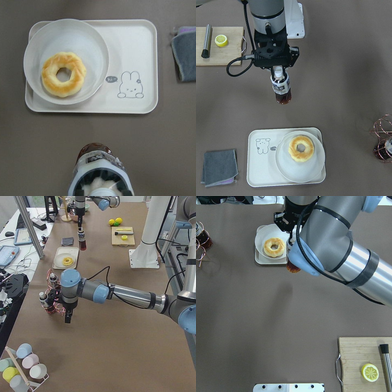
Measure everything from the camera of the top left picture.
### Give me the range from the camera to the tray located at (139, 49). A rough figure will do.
457 millimetres

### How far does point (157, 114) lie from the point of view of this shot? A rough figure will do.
441 millimetres

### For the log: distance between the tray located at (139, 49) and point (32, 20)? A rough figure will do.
277 millimetres

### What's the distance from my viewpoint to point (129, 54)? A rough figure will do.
456 millimetres

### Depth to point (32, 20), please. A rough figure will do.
469 millimetres

